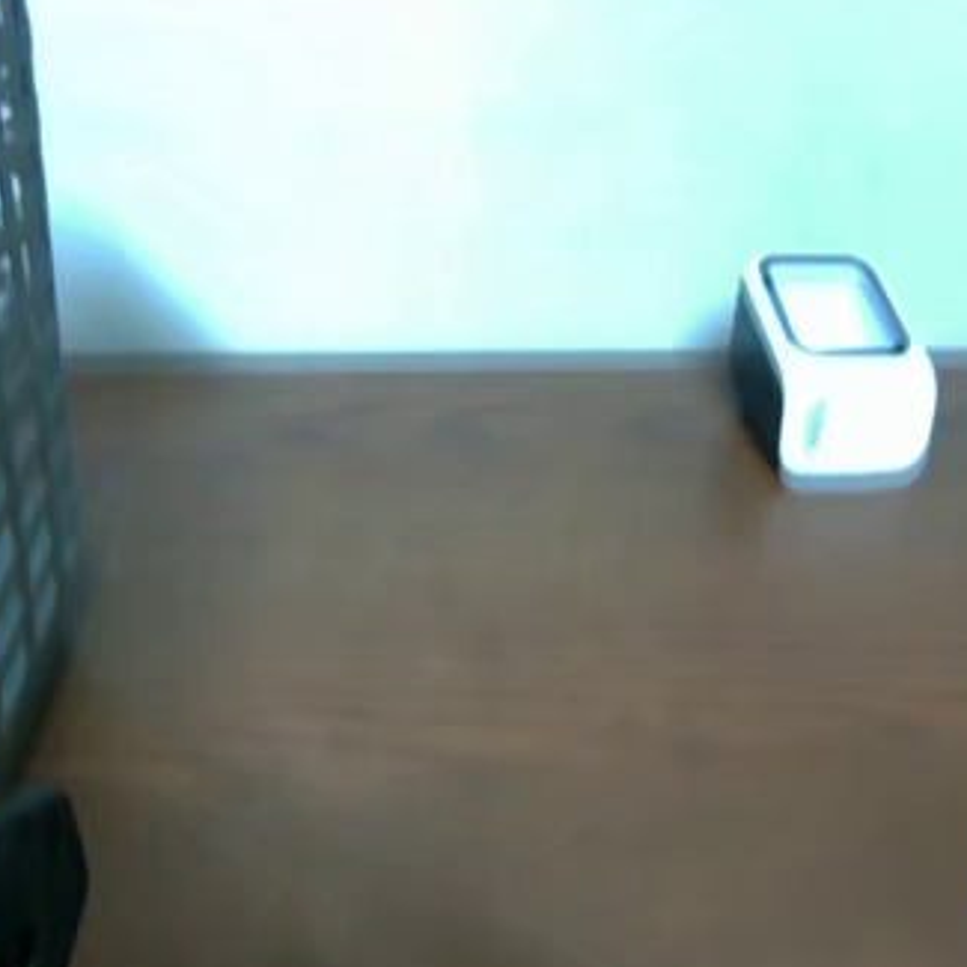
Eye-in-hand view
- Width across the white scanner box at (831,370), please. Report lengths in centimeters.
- Approx. 11.4 centimeters.
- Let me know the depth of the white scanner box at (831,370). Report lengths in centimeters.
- Approx. 51.0 centimeters.
